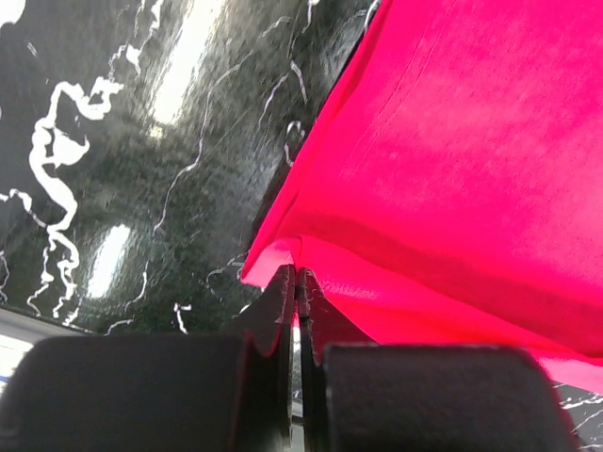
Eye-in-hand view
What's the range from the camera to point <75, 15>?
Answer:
approximately 5.4 inches
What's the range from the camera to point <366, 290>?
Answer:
approximately 8.5 inches
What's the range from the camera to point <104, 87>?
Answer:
approximately 6.1 inches
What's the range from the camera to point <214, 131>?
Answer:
approximately 6.5 inches
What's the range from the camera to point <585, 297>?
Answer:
approximately 8.9 inches
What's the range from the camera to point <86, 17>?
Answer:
approximately 5.4 inches
